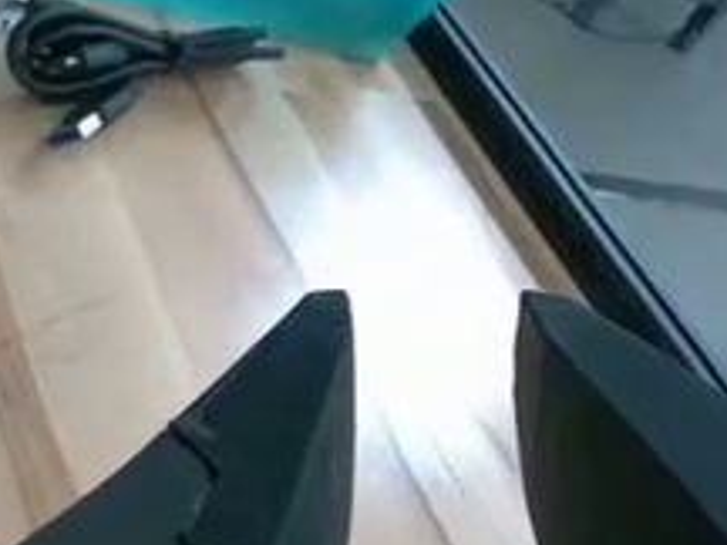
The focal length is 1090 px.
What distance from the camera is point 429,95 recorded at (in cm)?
46.7

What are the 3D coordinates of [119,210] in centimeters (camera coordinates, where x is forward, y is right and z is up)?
(31.0, -6.9, 1.8)

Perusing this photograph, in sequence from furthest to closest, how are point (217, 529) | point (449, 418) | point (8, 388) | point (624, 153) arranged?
1. point (624, 153)
2. point (449, 418)
3. point (8, 388)
4. point (217, 529)

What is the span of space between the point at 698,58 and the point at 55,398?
3.558m

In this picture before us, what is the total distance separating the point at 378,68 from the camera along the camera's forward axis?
45.8cm

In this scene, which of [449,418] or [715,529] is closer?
[715,529]

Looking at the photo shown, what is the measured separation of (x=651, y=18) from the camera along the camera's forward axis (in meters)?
3.465

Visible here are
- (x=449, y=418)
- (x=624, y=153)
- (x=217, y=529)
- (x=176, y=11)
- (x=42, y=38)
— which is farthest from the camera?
(x=624, y=153)

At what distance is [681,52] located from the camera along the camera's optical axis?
3509 millimetres

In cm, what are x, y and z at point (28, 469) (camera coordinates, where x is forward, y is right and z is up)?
(23.8, -7.1, -4.1)

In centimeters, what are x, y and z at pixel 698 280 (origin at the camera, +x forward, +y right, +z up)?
(247.1, 74.6, -1.4)

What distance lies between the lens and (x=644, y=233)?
2488 millimetres

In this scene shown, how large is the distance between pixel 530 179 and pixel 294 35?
0.112 meters

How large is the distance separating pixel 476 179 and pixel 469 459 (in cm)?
14.9

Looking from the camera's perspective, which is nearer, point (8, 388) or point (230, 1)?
point (8, 388)

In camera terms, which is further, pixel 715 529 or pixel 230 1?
pixel 230 1

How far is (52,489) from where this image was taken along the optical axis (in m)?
0.238

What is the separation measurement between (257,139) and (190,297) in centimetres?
8.9

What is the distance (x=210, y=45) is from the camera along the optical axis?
0.368 metres

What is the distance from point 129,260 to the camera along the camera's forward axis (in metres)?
0.298

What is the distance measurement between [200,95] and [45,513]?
176 millimetres

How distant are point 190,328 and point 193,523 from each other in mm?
232

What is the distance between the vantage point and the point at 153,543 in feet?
0.205
